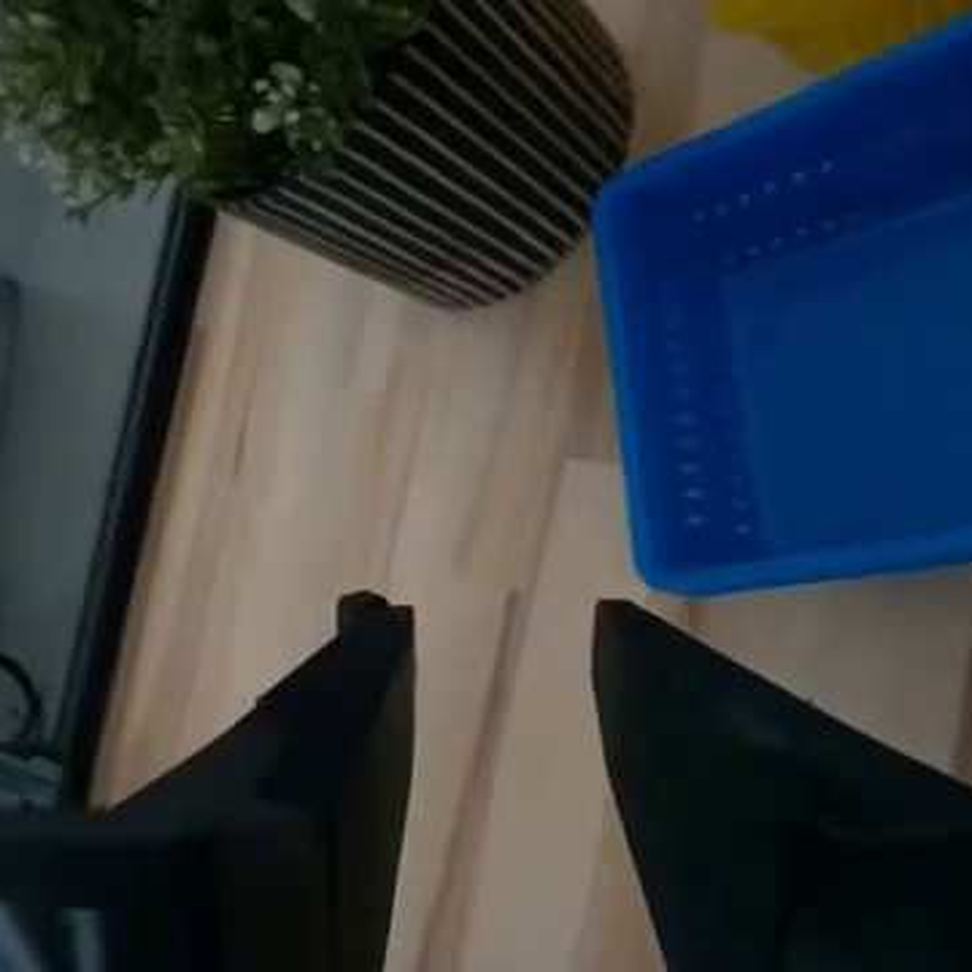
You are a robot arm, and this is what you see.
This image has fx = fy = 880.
Input: For the TCP to reach the potted plant, what translation is needed in the TCP frame, in centimeters?
Output: 2.0 cm left, 6.8 cm up and 17.5 cm forward, gripper frame.
Input: In the wrist view, how should the gripper be shifted to sit in line with the blue basket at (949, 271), in centimeters?
Output: 13.5 cm right and 3.1 cm up in the end effector's frame.
Input: fingertips to the blue basket, forward component along the gripper's axis only, in centimeters?
Output: Roughly 15.7 cm.
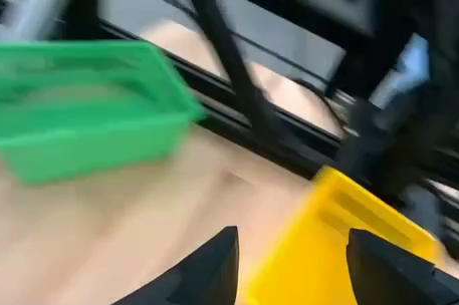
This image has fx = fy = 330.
Input: For the TCP to reach the green basket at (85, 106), what translation is needed in the TCP frame, in centimeters?
Output: 18.5 cm left, 1.4 cm up and 22.3 cm forward, gripper frame.
